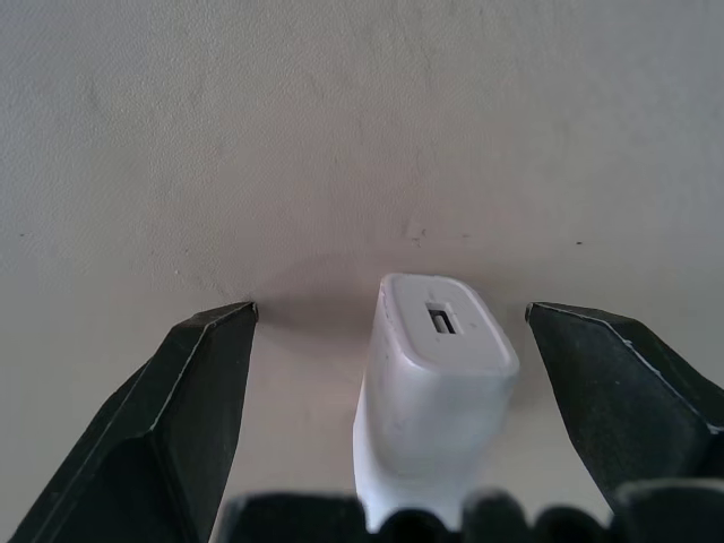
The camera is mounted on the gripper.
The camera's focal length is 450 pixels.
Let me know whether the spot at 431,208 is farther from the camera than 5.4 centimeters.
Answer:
yes
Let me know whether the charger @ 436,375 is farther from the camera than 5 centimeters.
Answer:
yes
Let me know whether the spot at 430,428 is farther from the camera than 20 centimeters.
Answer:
no
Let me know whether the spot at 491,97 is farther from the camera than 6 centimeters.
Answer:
yes
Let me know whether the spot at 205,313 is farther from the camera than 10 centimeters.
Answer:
no
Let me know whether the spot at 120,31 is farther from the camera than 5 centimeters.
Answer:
yes
